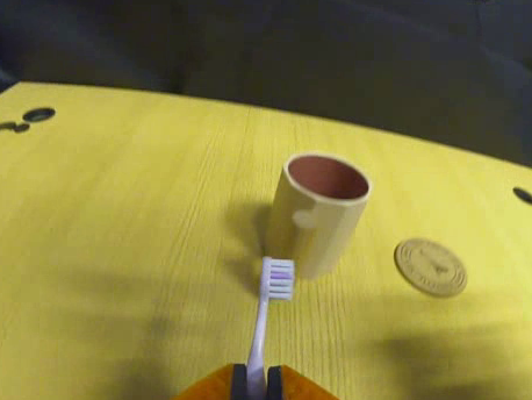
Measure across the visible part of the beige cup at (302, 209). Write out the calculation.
Actual size ~ 7.2 cm
Opposite edges: (275, 196), (351, 234)
Size in pixels = sqrt((351 - 275)**2 + (234 - 196)**2) = 85 px
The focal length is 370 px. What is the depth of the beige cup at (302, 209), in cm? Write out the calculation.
Depth = focal length * actual size / size in pixels = 370 * 7.2 / 85 = 31.3 cm
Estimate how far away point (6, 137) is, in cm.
43.0
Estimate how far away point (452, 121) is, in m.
0.583
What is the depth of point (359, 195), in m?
0.311
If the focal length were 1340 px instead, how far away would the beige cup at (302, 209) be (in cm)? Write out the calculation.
Depth = focal length * actual size / size in pixels = 1340 * 7.2 / 85 = 113.5 cm
